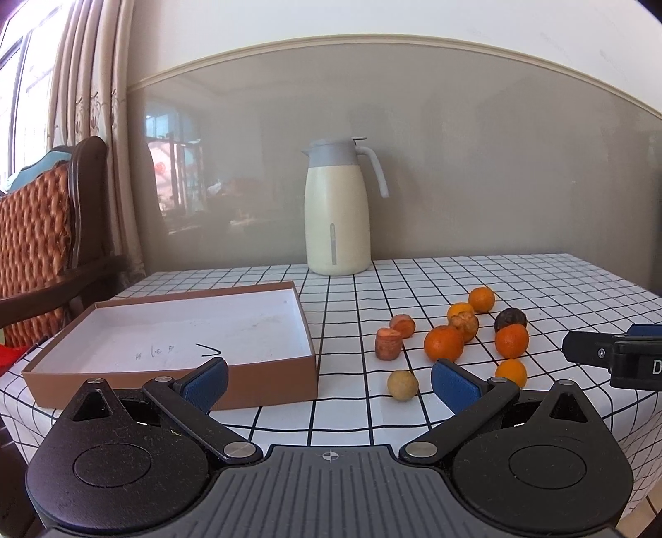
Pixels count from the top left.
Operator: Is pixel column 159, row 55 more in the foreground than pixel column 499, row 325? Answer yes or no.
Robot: no
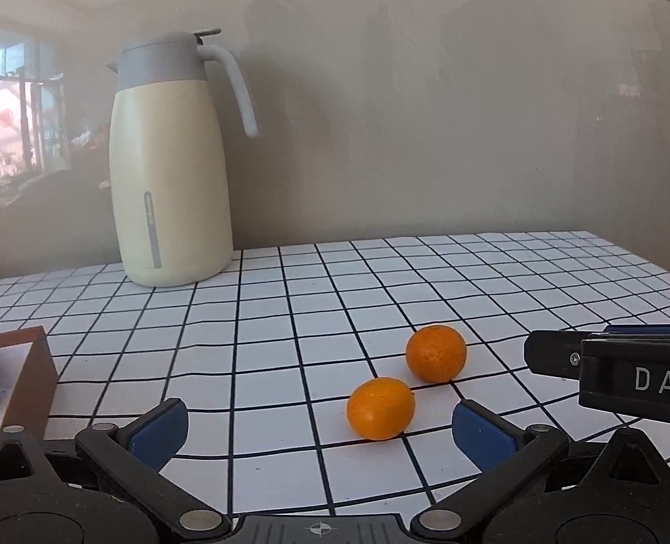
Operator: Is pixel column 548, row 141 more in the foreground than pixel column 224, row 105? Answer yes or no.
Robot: no
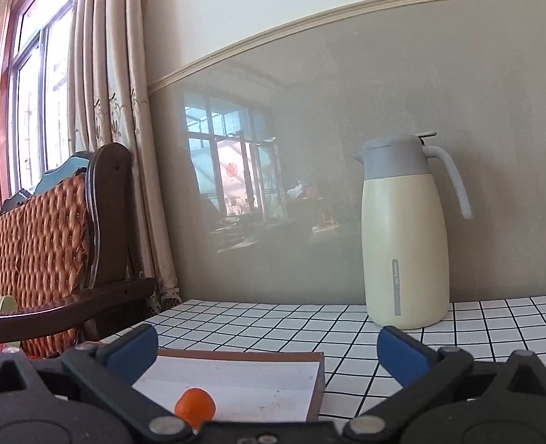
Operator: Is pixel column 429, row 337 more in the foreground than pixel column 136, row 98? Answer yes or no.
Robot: yes
